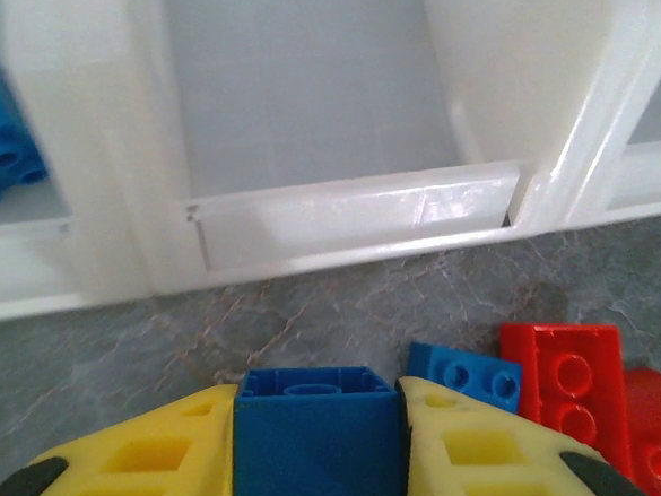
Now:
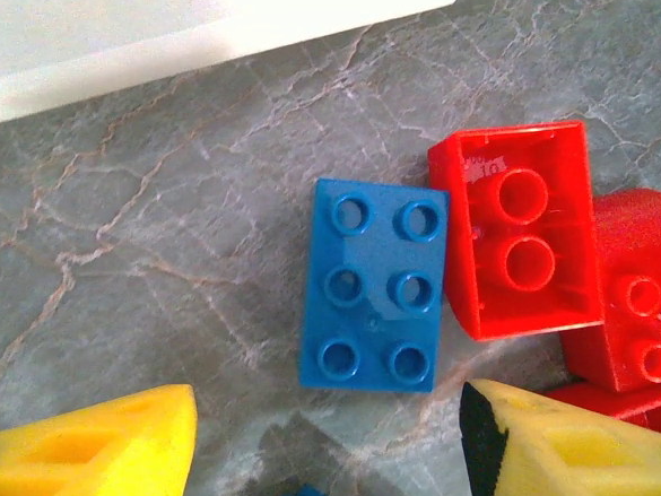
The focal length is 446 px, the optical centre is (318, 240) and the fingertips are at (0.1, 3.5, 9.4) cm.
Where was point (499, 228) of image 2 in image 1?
[557, 396]
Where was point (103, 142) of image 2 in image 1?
[263, 289]
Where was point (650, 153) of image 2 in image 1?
[657, 341]
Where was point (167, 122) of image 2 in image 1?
[311, 279]
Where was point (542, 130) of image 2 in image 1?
[590, 330]
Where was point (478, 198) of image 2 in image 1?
[542, 372]
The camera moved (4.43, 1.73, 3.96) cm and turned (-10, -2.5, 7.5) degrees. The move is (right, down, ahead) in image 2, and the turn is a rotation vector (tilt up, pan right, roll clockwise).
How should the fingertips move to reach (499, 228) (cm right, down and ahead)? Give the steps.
Match in image 1: (557, 396)
Lens distortion: small
With the camera's turn undone = (557, 396) rotated by (10, 2.5, -7.5) degrees = (586, 283)
Shift in x = 586 - 499 = 87 px
Pixels from centre = 586 - 318 = 268 px
Depth = (focal length * move right - pixels from centre * move ahead) / shift = (446 * 4.43 - 268 * 3.96) / 87 = (1975.78 - 1061.28) / 87 = 914.5 / 87 = 10.5 cm
Right of the camera = (x - centre x) * depth / focal length = (499 - 318) * 10.5 / 446 = 4.3 cm
Down from the camera = (y - centre y) * depth / focal length = (228 - 240) * 10.5 / 446 = -0.3 cm
From the fingertips = (right, down, depth) - fingertips = (4.3, -0.3, 10.5) - (0.1, 3.5, 9.4) = (4.2, -3.8, 1.1) cm
If I closed now, would that point be between the fingertips? no
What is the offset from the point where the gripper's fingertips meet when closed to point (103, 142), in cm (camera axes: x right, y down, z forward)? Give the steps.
Match in image 1: (263, 289)
Lens distortion: small
With the camera's turn undone = (263, 289) rotated by (10, 2.5, -7.5) degrees = (285, 217)
Shift in x = 285 - 103 = 182 px
Pixels from centre = 285 - 318 = -33 px
Depth = (focal length * move right - pixels from centre * move ahead) / shift = (446 * 4.43 - (-33) * 3.96) / 182 = (1975.78 - (-130.68)) / 182 = 2106.46 / 182 = 11.6 cm
Right of the camera = (x - centre x) * depth / focal length = (103 - 318) * 11.6 / 446 = -5.6 cm
Down from the camera = (y - centre y) * depth / focal length = (142 - 240) * 11.6 / 446 = -2.5 cm
From the fingertips = (right, down, depth) - fingertips = (-5.6, -2.5, 11.6) - (0.1, 3.5, 9.4) = (-5.7, -6.0, 2.2) cm
If I closed now, would that point be between the fingertips? no
